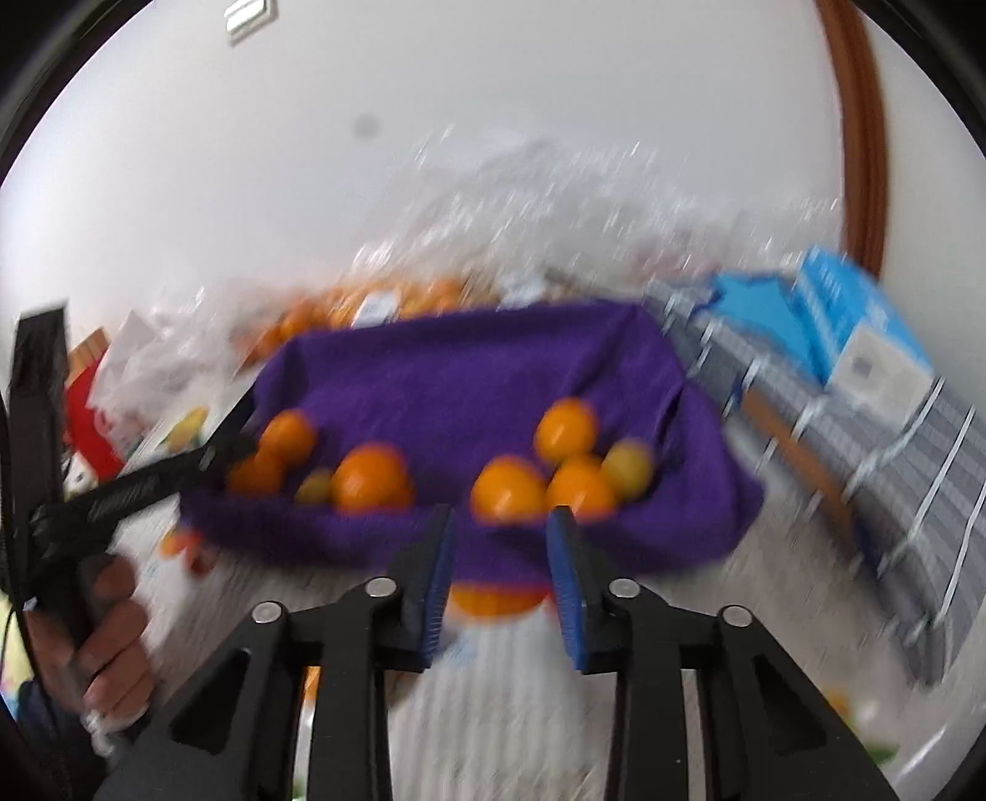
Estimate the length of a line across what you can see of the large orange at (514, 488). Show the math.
True span ≈ 3.4 cm
Opposite edges: (471, 491), (545, 487)
Span in the image = √((545 − 471)² + (491 − 487)²) = 74 px
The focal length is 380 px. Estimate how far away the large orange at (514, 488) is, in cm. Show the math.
Depth = focal length × true span / span in the image = 380 × 3.4 / 74 = 17.5 cm
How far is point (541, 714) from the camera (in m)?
0.115
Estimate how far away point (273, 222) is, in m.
0.415
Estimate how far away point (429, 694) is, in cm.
12.6
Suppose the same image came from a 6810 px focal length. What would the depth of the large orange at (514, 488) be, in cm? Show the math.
Depth = focal length × true span / span in the image = 6810 × 3.4 / 74 = 312.9 cm
